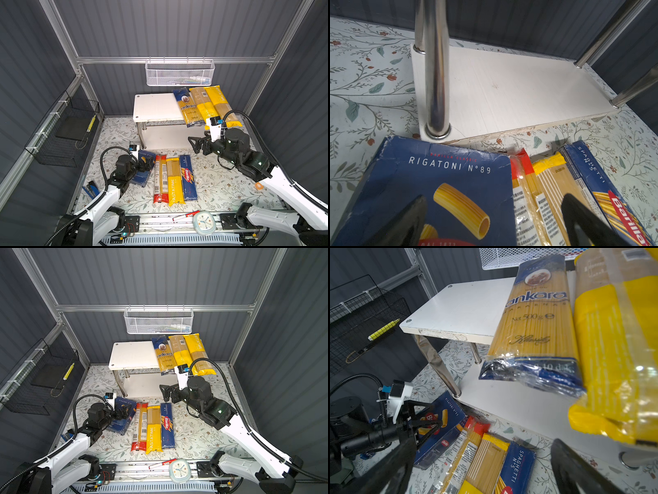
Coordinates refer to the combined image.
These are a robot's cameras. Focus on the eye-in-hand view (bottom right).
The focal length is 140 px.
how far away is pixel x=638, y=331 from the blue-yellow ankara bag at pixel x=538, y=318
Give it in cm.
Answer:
7.5 cm
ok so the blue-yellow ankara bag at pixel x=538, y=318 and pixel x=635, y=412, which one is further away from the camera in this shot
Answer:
the blue-yellow ankara bag at pixel x=538, y=318
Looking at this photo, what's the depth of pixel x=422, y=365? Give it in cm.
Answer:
78.5 cm
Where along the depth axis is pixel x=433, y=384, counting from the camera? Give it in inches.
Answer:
25.4 in
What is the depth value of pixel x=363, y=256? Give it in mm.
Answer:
467 mm
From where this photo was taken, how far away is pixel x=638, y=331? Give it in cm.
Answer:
10.8 cm
